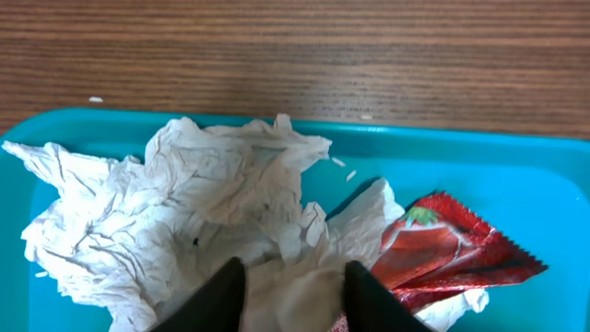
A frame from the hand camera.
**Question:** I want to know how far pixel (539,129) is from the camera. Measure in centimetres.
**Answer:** 14.6 centimetres, roughly.

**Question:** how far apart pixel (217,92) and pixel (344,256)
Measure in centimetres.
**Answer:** Straight line: 9.3 centimetres.

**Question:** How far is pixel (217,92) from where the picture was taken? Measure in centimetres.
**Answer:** Roughly 14.2 centimetres from the viewpoint.

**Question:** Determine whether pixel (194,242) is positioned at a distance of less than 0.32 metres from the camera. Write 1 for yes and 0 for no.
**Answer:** 1

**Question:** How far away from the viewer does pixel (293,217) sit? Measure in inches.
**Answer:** Estimated at 4.6 inches.

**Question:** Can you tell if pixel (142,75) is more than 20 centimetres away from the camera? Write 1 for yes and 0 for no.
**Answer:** 0

